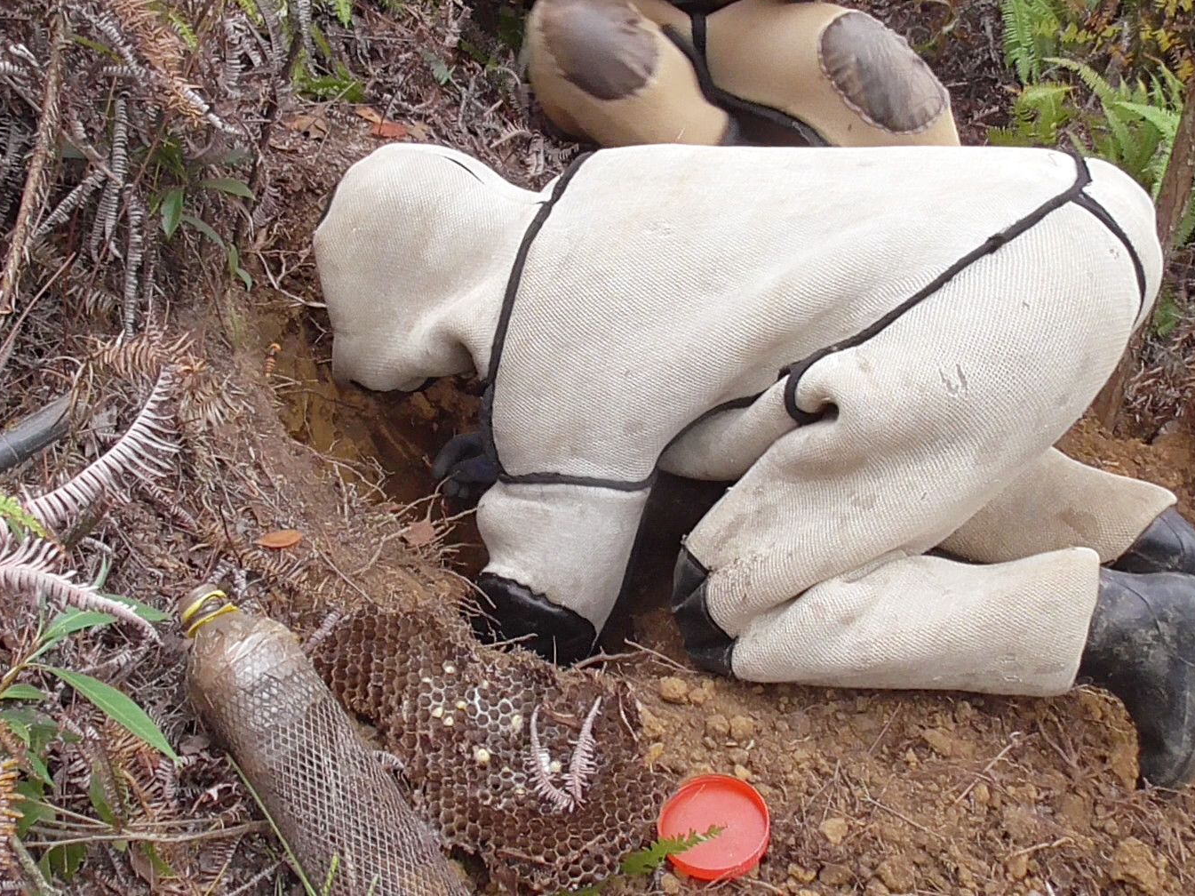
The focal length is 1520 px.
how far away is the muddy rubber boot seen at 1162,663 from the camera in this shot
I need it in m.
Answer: approximately 1.78 m
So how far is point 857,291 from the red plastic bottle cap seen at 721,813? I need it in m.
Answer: approximately 0.61 m
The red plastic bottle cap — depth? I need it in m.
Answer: approximately 1.72 m
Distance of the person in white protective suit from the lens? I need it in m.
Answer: approximately 1.74 m
